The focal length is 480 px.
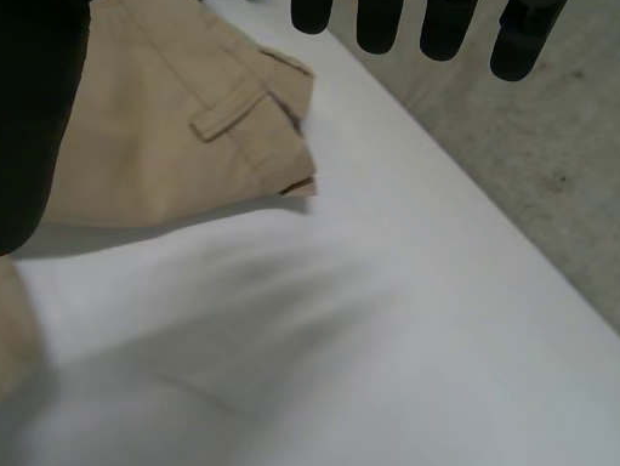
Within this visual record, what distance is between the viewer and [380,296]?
1.367 feet

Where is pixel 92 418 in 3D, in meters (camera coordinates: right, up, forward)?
(-0.119, -0.101, 0.257)

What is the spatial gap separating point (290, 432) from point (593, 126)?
18.69 inches

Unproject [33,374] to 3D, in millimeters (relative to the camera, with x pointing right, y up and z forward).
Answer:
(-151, -77, 255)

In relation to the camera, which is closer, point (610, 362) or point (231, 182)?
point (231, 182)

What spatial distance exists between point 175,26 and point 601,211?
493 millimetres

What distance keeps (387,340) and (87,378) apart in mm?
226

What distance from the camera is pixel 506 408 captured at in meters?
0.409

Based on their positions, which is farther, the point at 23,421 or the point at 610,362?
the point at 610,362

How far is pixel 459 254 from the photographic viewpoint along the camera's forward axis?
0.508m

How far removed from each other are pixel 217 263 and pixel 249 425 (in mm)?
117

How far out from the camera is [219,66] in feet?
1.226

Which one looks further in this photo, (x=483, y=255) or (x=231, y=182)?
(x=483, y=255)

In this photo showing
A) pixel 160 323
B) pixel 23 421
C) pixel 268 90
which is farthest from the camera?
pixel 268 90

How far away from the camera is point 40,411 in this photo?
0.810ft

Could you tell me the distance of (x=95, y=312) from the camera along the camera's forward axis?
11.40 inches

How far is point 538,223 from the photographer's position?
23.45 inches

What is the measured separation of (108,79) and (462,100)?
0.467 m

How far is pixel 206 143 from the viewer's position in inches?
13.40

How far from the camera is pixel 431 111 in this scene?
656 millimetres

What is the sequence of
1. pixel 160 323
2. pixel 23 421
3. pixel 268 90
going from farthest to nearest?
pixel 268 90
pixel 160 323
pixel 23 421

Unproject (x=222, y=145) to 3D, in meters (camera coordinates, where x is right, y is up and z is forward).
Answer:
(-0.064, 0.065, 0.347)

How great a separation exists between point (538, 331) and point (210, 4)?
513 mm
